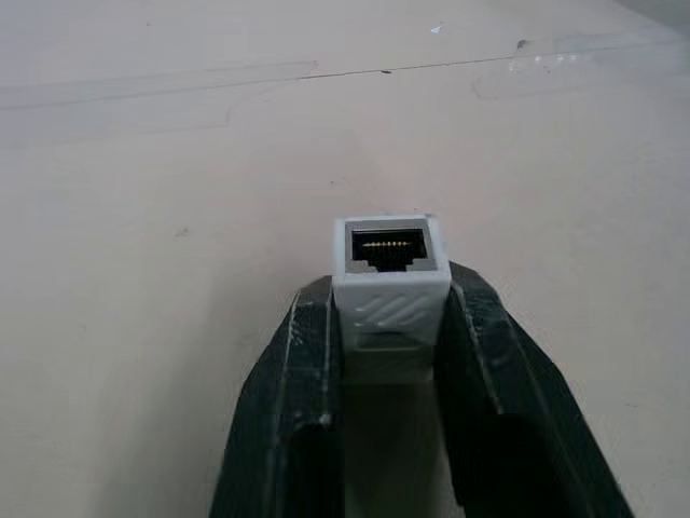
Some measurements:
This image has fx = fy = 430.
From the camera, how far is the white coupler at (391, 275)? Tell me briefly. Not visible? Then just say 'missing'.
Maybe 7.5 centimeters.

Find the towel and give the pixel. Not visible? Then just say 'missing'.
missing

